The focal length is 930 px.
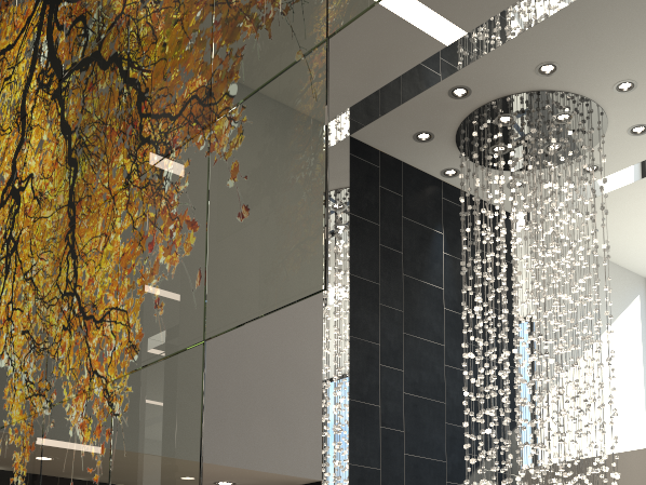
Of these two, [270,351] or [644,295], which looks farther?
[644,295]

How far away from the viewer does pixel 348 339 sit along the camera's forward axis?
26.3 ft

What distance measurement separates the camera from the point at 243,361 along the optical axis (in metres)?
7.21

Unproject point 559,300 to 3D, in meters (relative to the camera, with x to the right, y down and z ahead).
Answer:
(1.95, 0.47, 7.84)

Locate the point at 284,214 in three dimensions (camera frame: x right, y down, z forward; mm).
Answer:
(-84, -57, 2148)

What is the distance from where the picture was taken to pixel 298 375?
7530 millimetres

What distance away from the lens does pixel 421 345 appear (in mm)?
8623

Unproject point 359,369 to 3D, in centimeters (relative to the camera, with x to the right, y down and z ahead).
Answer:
(31, 107, 800)

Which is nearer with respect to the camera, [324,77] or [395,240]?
[324,77]

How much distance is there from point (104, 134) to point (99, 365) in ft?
2.40

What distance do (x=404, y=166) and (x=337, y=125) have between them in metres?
0.88

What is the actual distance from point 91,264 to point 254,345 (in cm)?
452

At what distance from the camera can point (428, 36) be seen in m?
7.54

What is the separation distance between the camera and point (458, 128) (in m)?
8.66

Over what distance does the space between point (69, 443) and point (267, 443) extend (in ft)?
14.8

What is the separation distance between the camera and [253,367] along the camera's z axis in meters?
7.25

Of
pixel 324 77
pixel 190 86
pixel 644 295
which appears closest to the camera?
pixel 324 77

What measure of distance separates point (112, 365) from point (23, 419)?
606mm

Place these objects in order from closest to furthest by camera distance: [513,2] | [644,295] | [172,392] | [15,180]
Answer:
[172,392] < [15,180] < [513,2] < [644,295]

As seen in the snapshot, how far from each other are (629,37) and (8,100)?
17.1 ft

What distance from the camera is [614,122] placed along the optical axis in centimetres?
857

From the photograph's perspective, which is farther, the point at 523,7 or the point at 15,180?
the point at 523,7

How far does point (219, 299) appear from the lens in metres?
2.27
